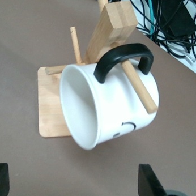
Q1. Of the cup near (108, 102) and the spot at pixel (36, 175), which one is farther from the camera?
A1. The spot at pixel (36, 175)

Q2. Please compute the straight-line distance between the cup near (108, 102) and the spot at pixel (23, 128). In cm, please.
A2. Around 31.9 cm

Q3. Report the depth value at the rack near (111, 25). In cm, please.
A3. Around 18.9 cm

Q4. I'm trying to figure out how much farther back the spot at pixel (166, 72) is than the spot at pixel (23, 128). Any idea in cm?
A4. Around 11.5 cm

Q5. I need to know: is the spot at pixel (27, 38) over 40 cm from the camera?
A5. Yes

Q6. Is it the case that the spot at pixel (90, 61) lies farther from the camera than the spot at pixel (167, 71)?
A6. No

